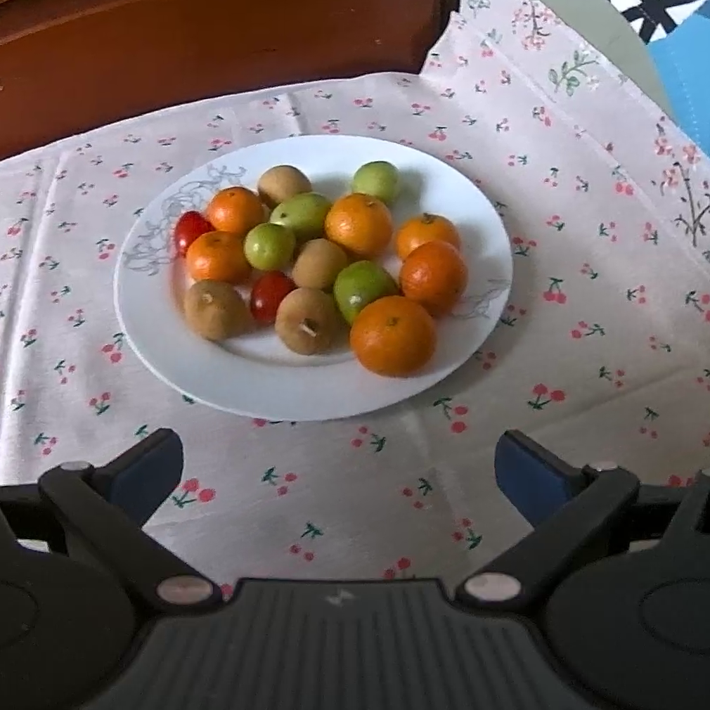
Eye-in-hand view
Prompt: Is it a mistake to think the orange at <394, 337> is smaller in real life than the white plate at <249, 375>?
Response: no

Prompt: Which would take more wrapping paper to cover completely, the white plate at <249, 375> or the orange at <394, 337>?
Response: the white plate

